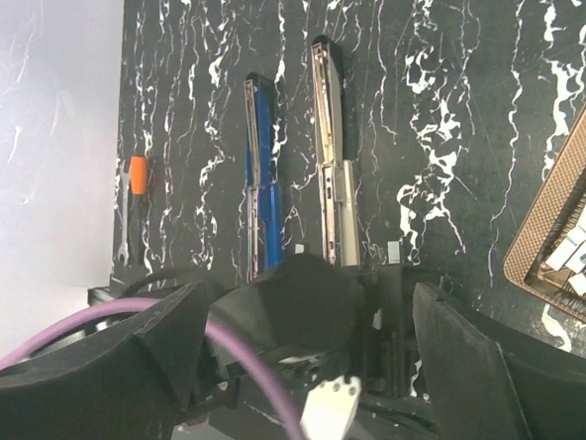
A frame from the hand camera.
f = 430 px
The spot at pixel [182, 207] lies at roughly 67 centimetres from the camera.
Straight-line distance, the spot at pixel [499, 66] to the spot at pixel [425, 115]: 8 centimetres.
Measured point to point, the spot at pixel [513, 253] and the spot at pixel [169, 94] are 56 centimetres apart.
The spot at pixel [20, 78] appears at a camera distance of 72 centimetres.
